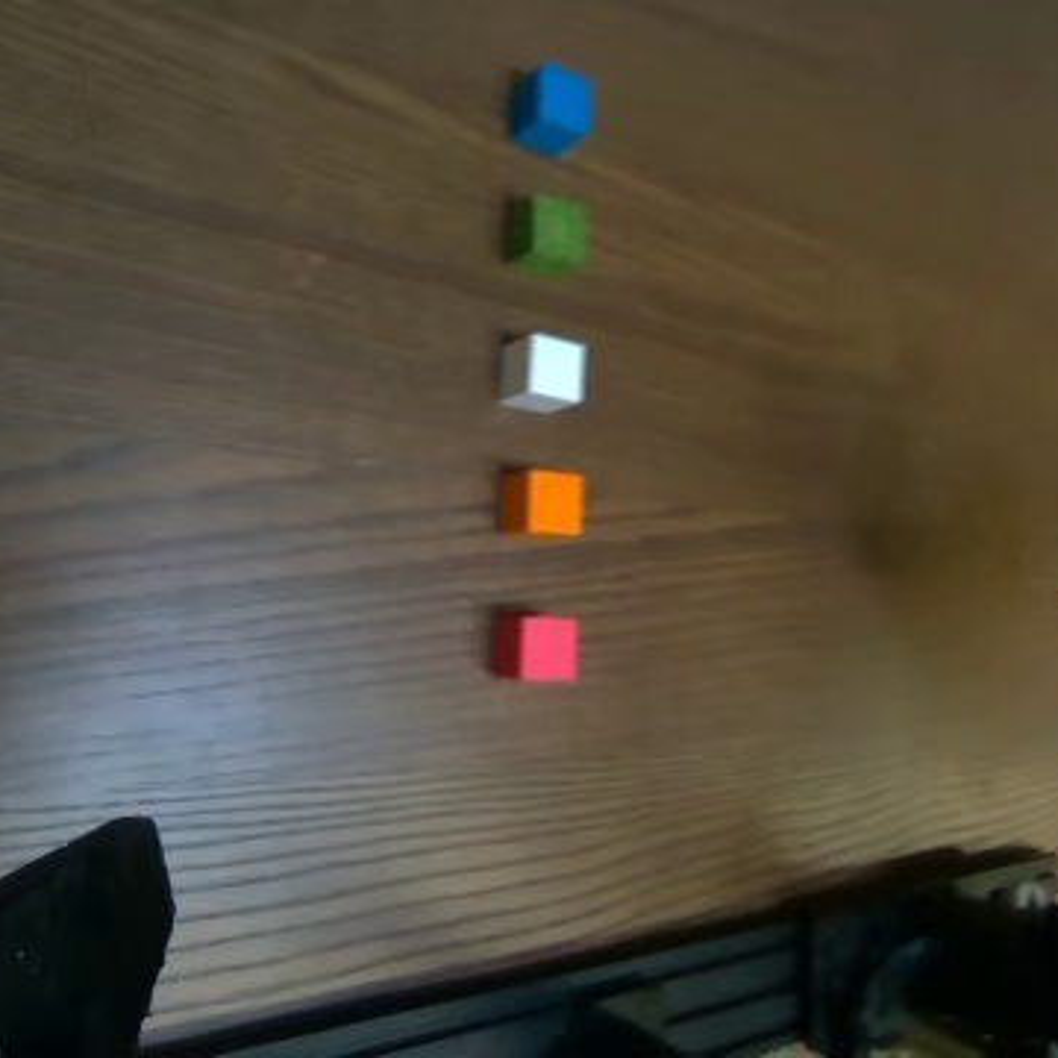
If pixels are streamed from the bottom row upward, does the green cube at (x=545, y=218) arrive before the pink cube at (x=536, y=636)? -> No
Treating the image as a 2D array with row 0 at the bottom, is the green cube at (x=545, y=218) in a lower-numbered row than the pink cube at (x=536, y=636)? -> No
